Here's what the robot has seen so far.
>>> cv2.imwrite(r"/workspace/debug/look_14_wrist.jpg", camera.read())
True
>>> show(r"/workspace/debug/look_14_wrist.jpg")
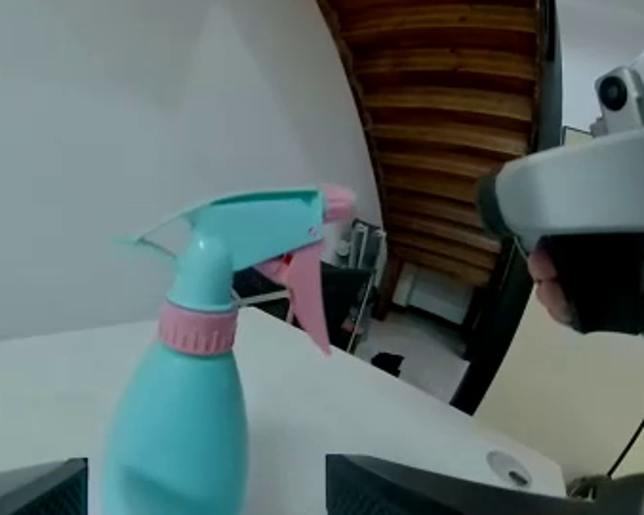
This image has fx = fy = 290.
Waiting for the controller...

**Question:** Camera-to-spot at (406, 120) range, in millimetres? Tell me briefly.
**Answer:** Roughly 2223 mm.

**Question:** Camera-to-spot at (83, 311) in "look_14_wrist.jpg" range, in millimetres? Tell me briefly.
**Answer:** Depth: 763 mm.

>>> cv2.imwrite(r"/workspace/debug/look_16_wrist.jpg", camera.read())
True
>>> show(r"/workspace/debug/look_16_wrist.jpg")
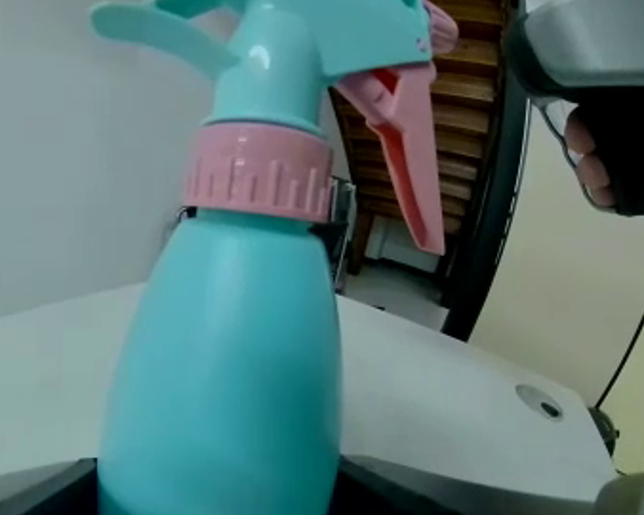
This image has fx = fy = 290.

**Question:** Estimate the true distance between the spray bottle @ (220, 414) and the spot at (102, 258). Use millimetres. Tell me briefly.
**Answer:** Estimated: 1076 mm.

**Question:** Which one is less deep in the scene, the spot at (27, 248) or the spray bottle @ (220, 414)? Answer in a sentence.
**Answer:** Pretty sure it's the spray bottle @ (220, 414).

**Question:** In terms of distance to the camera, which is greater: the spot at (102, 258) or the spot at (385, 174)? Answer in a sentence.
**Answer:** The spot at (385, 174), it's more distant.

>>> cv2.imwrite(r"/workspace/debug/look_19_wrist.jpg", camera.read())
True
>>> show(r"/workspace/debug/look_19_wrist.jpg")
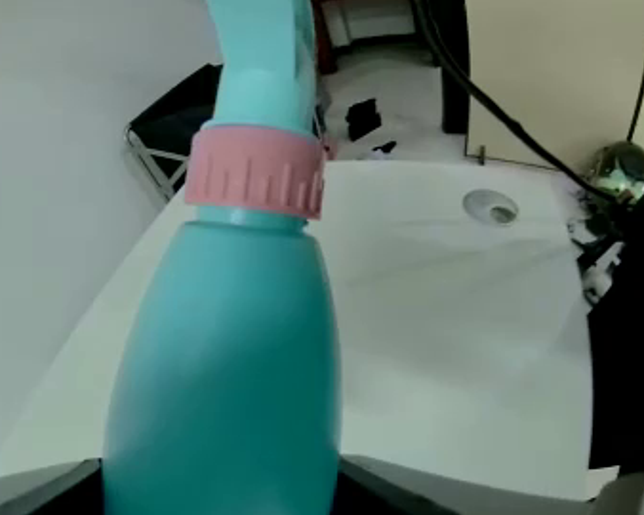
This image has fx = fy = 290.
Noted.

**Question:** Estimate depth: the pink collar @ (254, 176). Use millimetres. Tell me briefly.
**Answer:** Around 62 mm.

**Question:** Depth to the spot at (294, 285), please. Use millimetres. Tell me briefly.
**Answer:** 62 mm from the camera.

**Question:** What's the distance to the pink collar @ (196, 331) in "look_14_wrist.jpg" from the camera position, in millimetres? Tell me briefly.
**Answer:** Depth: 87 mm.

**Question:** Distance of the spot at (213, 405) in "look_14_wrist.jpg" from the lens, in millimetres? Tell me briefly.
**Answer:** 87 mm, roughly.

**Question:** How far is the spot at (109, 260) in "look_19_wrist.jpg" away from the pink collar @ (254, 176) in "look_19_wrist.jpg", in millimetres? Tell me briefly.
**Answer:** About 1194 mm, straight-line.

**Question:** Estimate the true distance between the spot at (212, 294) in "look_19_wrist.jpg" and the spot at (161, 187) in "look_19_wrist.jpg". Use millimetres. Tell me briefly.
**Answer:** ~1324 mm

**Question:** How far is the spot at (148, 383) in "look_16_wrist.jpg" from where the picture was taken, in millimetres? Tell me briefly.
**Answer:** Around 47 mm.

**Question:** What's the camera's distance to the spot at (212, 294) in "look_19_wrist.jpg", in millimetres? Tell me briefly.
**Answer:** 54 mm.

